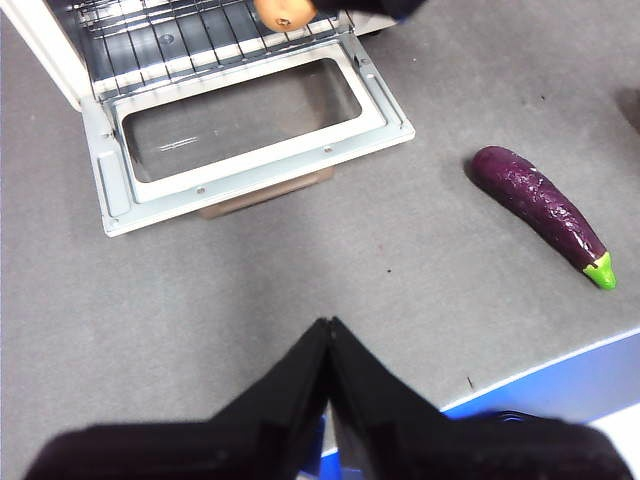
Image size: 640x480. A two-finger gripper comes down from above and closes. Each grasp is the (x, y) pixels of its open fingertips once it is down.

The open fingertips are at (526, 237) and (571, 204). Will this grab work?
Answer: Yes

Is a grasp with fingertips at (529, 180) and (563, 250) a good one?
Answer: No

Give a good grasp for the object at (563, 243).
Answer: [[524, 242], [565, 187]]

